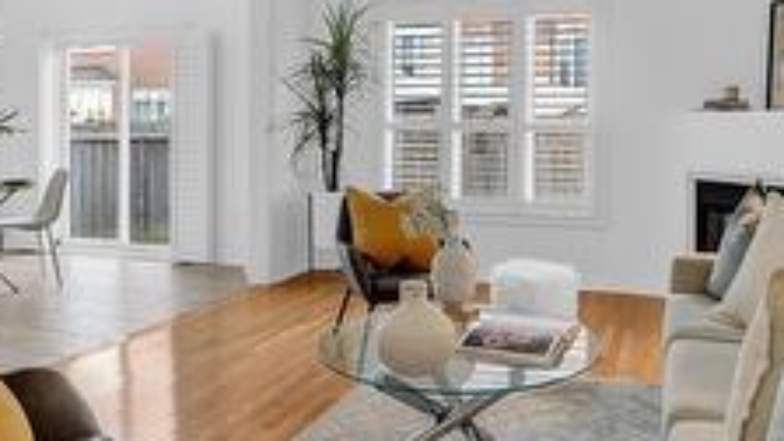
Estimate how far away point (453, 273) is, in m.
2.783
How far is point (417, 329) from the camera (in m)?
2.154
